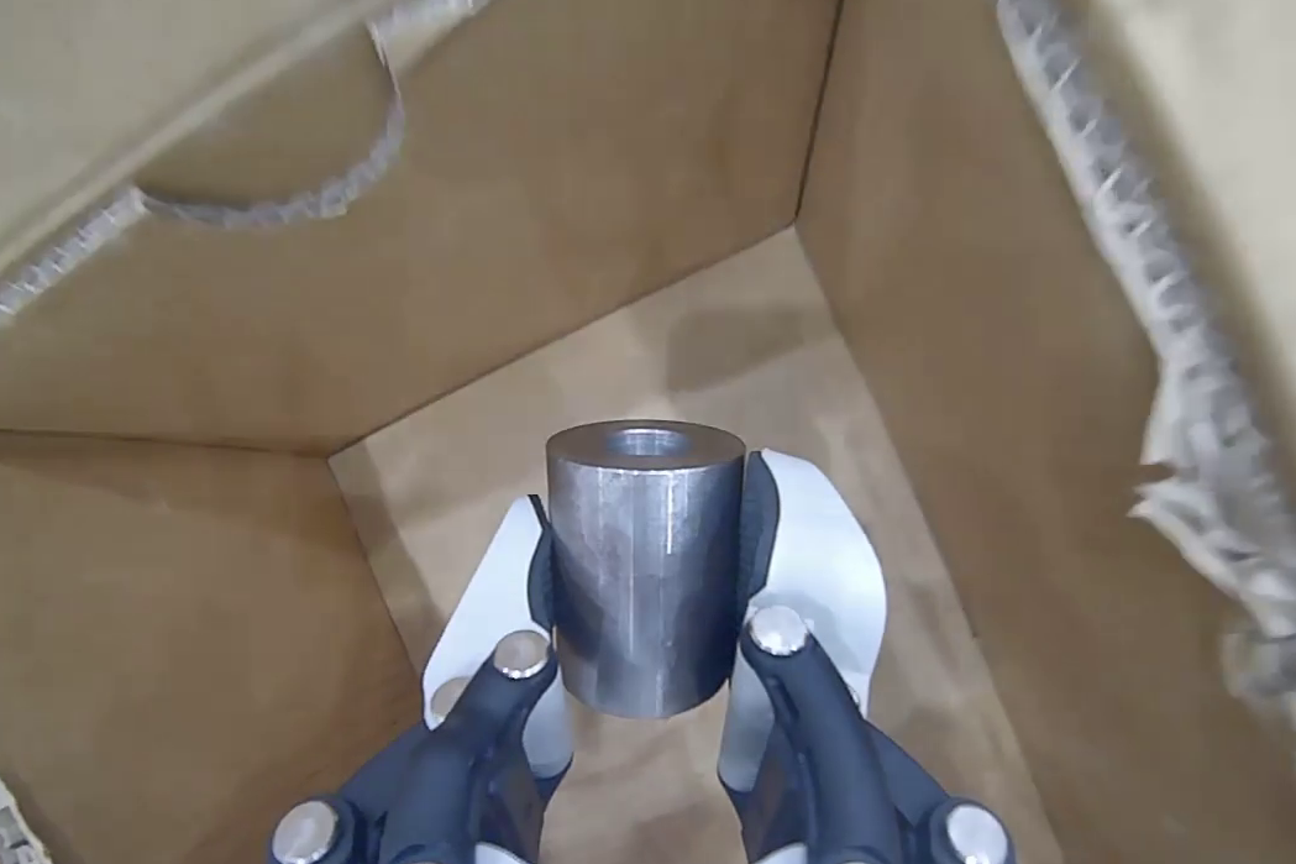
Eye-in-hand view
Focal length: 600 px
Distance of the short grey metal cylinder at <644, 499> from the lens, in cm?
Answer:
10.2 cm
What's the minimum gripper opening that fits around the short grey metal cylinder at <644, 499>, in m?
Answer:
0.033 m
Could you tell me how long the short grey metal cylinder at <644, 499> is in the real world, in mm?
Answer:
56 mm
